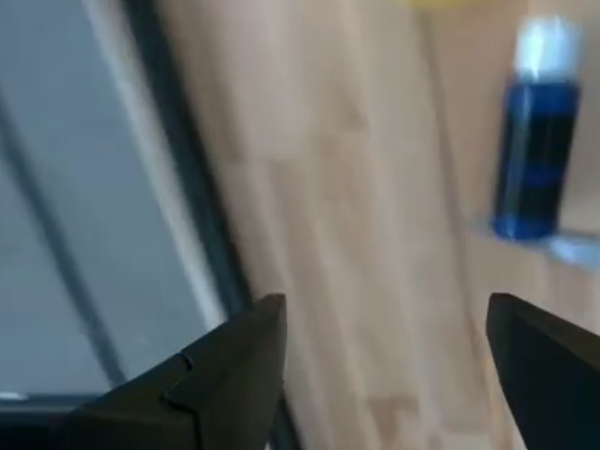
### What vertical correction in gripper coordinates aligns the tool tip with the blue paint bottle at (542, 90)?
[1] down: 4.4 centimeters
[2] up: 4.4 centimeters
2

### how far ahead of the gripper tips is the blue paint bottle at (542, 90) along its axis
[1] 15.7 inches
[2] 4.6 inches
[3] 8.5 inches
2

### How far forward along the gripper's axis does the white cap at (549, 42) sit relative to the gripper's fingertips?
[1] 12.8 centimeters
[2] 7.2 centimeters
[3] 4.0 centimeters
1

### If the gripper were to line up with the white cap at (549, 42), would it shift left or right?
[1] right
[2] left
1

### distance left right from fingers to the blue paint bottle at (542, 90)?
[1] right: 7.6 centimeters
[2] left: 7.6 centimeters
1

